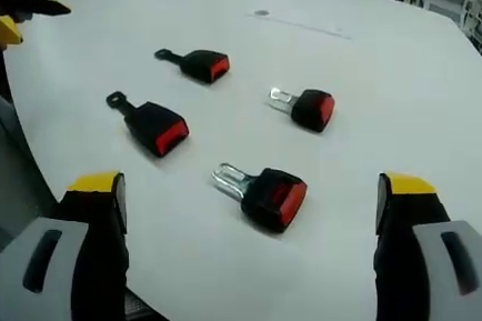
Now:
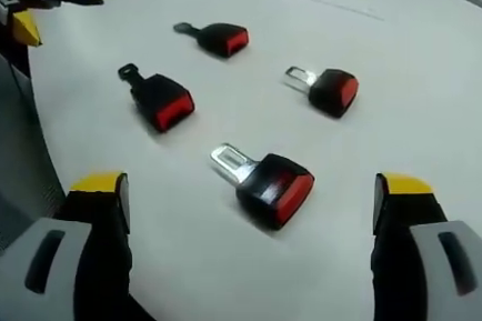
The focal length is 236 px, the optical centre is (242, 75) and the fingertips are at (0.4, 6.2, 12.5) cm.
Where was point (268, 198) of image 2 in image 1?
[271, 206]
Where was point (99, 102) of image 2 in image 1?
[89, 127]
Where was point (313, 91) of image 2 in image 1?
[295, 110]
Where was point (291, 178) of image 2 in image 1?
[288, 187]
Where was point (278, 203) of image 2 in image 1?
[280, 210]
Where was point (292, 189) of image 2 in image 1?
[290, 197]
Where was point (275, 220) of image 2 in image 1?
[279, 224]
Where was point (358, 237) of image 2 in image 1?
[352, 239]
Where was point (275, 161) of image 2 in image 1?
[272, 174]
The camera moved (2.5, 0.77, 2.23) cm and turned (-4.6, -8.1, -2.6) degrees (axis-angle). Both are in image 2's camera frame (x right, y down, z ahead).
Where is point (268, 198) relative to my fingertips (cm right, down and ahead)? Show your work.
Match in image 1: (271, 206)
Lens distortion: large, but it has little effect on this depth
With the camera's turn undone = (271, 206) rotated by (4.6, 8.1, 2.6) degrees = (298, 187)
Parallax in x = 298 − 268 = 30 px
Pixels from centre = 298 − 242 = 56 px
Depth = (focal length × move right − pixels from centre × move ahead) ÷ parallax = (236 × 2.5 − 56 × 2.23) ÷ 30 = (590 − 124.88) ÷ 30 = 465.12 ÷ 30 = 15.5 cm
Right of the camera ≈ 1.9 cm
Down from the camera ≈ 9.1 cm
From the fingertips = (right, down, depth) − fingertips = (1.9, 9.1, 15.5) − (0.4, 6.2, 12.5) = (1.5, 2.9, 3.0) cm
Between the fingers? no
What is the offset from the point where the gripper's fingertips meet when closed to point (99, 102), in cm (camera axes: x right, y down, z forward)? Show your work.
Match in image 1: (89, 127)
Lens distortion: too large to triangulate
Depth by eye ≈ 28.0 cm
Right of the camera ≈ -19.7 cm
Down from the camera ≈ 3.8 cm
From the fingertips = (right, down, depth) − fingertips = (-19.7, 3.8, 28.0) − (0.4, 6.2, 12.5) = (-20.1, -2.4, 15.5) cm
Between the fingers? no
